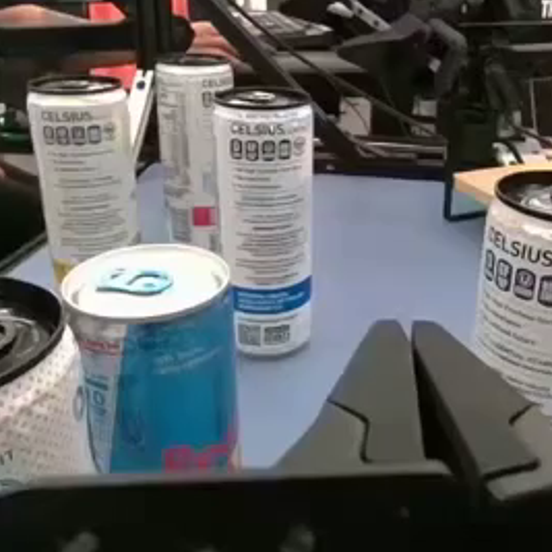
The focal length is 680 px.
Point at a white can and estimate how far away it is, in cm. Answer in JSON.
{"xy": [263, 116], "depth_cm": 35.8}
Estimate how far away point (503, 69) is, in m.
0.682
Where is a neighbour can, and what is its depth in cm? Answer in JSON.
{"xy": [147, 292], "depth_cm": 20.5}
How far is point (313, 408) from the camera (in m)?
0.387
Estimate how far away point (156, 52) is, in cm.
74.9
